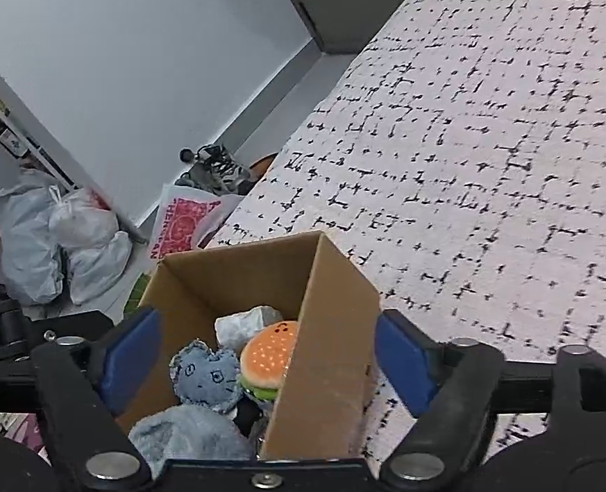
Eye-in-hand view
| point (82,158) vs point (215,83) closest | Point (82,158). |
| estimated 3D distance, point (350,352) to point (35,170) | 1.54 meters. |
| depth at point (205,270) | 0.40 meters. |
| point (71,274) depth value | 1.47 meters. |
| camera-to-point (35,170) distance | 1.52 meters. |
